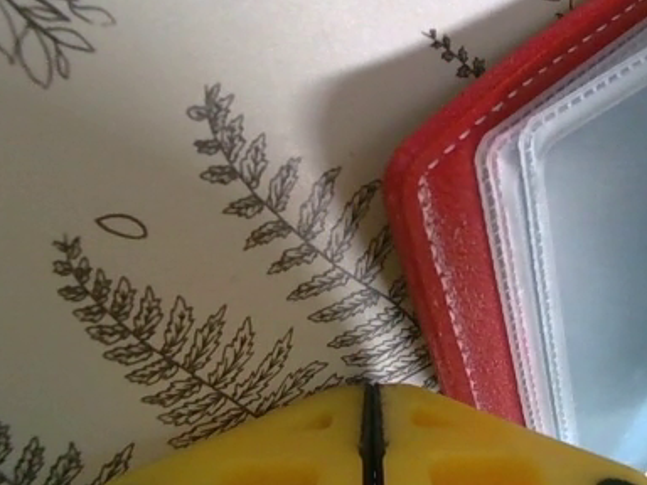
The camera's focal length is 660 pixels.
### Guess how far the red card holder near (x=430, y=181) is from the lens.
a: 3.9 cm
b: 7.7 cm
b: 7.7 cm

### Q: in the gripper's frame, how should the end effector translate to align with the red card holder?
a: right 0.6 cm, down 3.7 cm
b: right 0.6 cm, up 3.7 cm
b: right 0.6 cm, up 3.7 cm

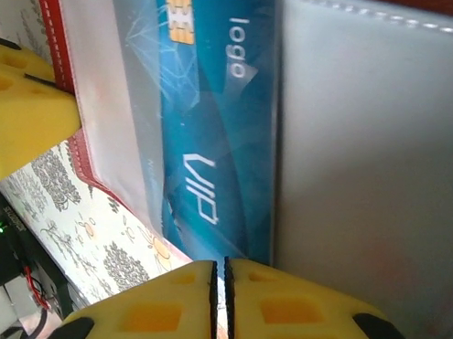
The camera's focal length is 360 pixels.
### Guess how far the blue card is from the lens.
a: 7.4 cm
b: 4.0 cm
a: 7.4 cm

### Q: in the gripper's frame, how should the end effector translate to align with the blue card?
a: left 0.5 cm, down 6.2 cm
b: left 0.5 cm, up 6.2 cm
b: left 0.5 cm, up 6.2 cm

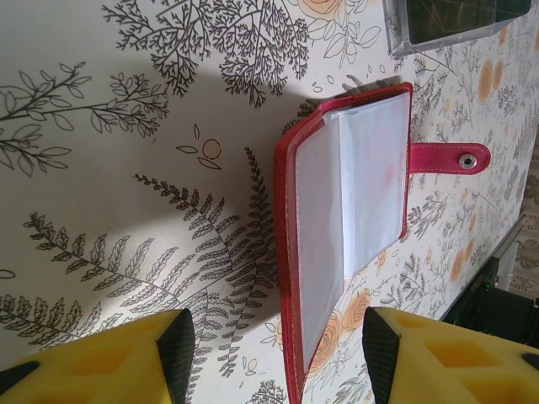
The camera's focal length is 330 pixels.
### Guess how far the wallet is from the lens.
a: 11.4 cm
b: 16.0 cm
b: 16.0 cm

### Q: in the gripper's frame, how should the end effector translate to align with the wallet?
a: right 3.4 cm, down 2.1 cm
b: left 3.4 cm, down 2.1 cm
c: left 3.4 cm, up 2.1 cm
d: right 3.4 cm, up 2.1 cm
d: right 3.4 cm, up 2.1 cm

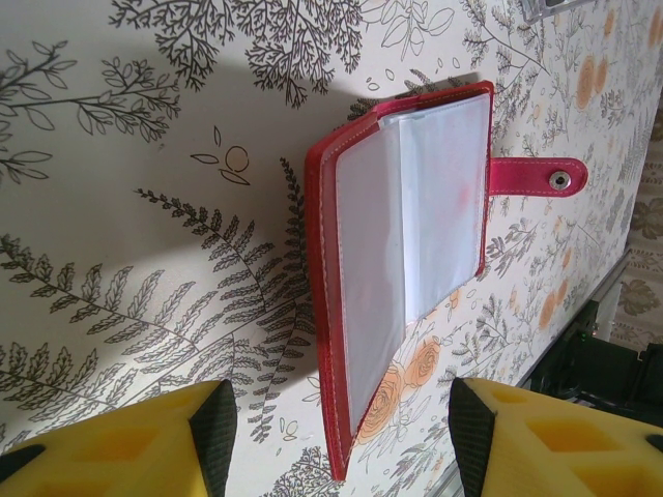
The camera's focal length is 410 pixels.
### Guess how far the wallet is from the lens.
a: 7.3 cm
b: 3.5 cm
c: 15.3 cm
c: 15.3 cm

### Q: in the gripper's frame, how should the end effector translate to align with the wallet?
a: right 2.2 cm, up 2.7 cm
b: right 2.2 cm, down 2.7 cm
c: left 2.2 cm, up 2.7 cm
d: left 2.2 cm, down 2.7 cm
a: right 2.2 cm, up 2.7 cm

